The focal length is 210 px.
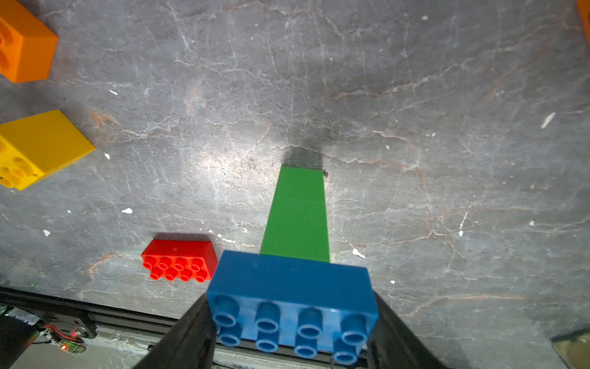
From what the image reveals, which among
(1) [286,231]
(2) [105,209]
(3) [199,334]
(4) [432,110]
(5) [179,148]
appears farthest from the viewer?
(2) [105,209]

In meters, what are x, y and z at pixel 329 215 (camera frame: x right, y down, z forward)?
(0.034, 0.025, 0.176)

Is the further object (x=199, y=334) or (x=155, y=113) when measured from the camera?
(x=155, y=113)

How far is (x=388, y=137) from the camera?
5.40 inches

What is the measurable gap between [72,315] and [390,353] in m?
0.433

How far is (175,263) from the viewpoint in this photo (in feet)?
0.632

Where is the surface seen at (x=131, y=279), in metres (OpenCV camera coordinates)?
(-0.195, 0.109, 0.254)

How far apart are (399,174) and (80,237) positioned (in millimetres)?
318

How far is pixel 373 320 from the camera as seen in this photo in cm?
7.2

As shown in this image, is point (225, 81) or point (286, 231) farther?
point (225, 81)

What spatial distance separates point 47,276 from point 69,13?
31.8 centimetres

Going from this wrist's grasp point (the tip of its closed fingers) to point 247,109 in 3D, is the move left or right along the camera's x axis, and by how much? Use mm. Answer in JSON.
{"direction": "left", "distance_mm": 28}

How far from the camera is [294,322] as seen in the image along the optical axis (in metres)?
0.077

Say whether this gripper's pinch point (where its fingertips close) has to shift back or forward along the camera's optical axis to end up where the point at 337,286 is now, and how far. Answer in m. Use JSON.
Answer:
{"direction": "back", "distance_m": 0.018}

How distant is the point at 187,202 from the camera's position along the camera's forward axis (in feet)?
0.598

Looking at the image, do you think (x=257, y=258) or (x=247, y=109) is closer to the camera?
(x=257, y=258)

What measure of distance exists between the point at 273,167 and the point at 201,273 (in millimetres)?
127

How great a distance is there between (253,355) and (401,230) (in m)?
0.305

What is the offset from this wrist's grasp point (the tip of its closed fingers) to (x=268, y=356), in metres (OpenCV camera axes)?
(-0.033, 0.204, 0.231)

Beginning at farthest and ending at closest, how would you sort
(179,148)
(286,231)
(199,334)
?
(179,148) → (286,231) → (199,334)

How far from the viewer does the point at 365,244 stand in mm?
189

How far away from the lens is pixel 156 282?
253 mm

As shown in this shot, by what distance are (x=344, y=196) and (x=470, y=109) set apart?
0.302 ft

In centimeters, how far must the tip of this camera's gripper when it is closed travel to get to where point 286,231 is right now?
3.0

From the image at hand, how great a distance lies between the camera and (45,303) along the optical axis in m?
0.302

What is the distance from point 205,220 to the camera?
0.192 meters

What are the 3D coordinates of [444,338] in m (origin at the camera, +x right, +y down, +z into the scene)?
(0.196, 0.181, 0.259)
